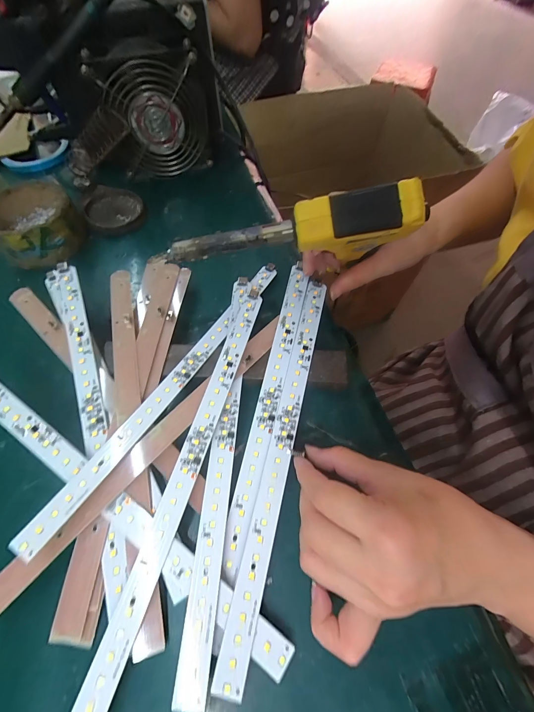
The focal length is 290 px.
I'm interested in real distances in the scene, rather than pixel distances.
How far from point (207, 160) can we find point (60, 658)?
48.0 cm

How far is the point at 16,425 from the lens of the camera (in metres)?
0.207

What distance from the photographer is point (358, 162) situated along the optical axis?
3.074ft

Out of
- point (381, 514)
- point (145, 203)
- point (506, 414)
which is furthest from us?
point (145, 203)

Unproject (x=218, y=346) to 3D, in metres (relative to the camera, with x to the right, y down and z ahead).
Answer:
(-0.043, -0.008, 0.256)

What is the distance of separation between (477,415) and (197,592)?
0.265m

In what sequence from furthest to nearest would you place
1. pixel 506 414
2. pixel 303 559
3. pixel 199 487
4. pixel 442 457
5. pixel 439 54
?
pixel 439 54, pixel 442 457, pixel 506 414, pixel 199 487, pixel 303 559

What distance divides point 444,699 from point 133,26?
57.4 cm

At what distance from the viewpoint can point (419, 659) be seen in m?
0.172

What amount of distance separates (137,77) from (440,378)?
444mm

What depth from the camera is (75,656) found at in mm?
170

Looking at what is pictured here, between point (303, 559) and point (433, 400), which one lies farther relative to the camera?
point (433, 400)

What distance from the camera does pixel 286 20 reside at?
2.093 feet

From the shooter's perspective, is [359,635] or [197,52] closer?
[359,635]

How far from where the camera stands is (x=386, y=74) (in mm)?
1363

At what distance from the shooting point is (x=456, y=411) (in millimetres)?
301

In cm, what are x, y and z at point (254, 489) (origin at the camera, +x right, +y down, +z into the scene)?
(-0.9, 9.5, 20.6)

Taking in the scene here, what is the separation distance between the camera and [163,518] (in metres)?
0.193

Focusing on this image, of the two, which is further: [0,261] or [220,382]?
[0,261]

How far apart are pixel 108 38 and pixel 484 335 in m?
0.445

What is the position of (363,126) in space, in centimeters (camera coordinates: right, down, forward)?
(27.9, -66.5, 84.5)

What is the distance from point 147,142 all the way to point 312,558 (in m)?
0.441

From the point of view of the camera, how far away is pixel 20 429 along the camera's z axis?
0.206m
